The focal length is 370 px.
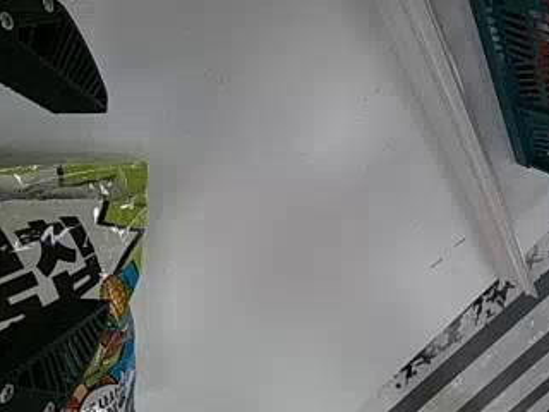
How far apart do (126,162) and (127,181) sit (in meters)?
0.013

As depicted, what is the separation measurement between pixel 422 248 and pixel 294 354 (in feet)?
0.600

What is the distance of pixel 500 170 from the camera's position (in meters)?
0.421

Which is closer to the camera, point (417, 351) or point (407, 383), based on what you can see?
point (417, 351)

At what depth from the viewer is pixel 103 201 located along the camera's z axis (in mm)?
216

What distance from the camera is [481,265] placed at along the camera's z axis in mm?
497

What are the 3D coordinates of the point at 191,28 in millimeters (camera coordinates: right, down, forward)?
(-50, -106, 218)

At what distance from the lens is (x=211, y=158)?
0.858 ft

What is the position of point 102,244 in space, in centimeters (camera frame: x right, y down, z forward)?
(-10.3, 2.3, 21.4)

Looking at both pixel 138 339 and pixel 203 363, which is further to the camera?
pixel 203 363

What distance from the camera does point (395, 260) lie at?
1.348 ft

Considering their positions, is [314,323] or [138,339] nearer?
[138,339]

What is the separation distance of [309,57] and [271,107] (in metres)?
0.043

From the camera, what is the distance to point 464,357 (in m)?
2.608

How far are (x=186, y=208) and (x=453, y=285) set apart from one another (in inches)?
14.86

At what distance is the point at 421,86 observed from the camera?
0.995 ft

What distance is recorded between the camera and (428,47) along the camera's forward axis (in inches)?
10.23

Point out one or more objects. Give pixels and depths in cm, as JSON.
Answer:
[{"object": "green bag", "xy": [122, 206], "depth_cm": 22.4}]
